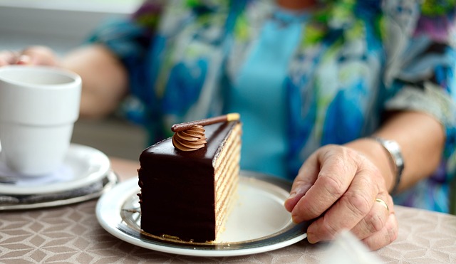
**What would a ruler say the white plate at (239, 230) is, lengthwise? Roughly is fine. Reply in plain English.**
My estimate is 19 centimeters.

